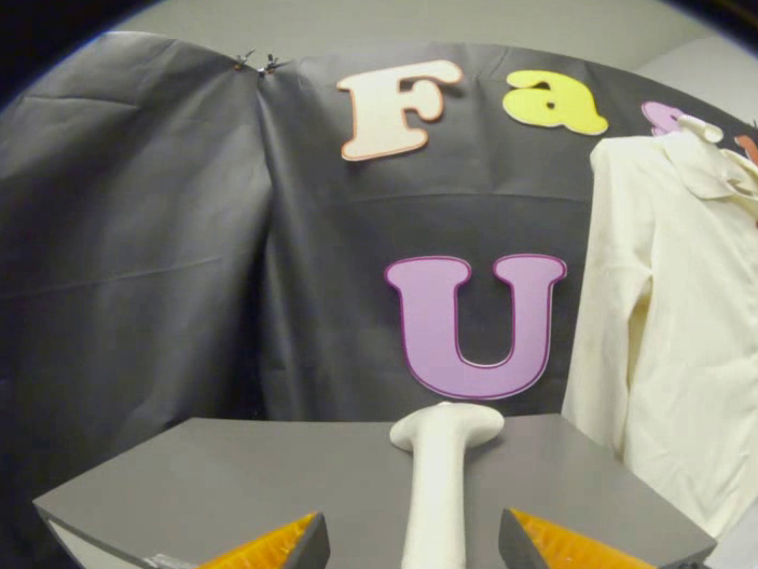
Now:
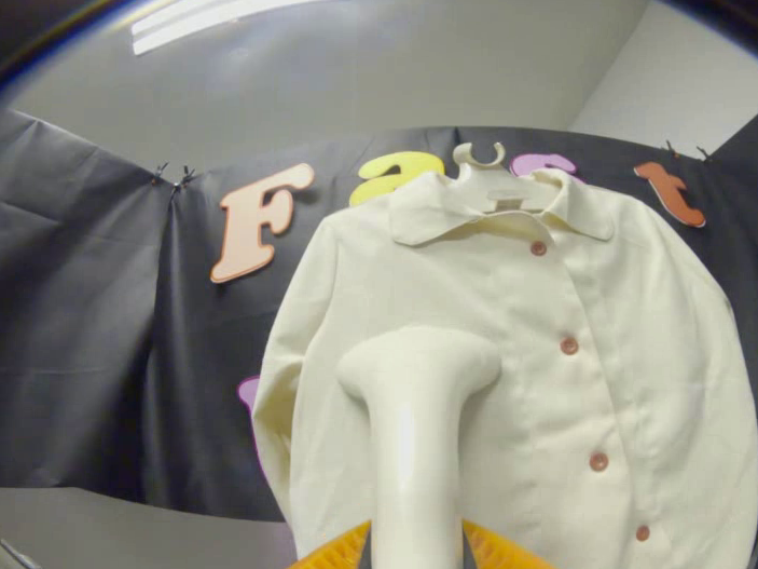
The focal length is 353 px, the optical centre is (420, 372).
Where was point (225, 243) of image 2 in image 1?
[357, 123]
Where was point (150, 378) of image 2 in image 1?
[271, 263]
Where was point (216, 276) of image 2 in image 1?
[349, 155]
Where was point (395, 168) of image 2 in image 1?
[543, 84]
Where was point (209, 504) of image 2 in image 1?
[340, 403]
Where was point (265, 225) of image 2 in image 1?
[410, 110]
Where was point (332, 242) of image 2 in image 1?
[638, 172]
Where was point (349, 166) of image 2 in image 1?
[488, 72]
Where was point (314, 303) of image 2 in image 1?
[647, 222]
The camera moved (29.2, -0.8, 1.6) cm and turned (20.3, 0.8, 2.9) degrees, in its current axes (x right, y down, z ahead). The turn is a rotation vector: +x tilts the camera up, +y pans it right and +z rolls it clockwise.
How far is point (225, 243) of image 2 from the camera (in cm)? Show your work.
In image 1: (357, 123)
Lens distortion: too large to triangulate
Estimated depth ≈ 67.8 cm
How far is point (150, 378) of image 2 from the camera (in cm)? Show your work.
In image 1: (271, 263)
Lens distortion: too large to triangulate
Estimated depth ≈ 58.5 cm
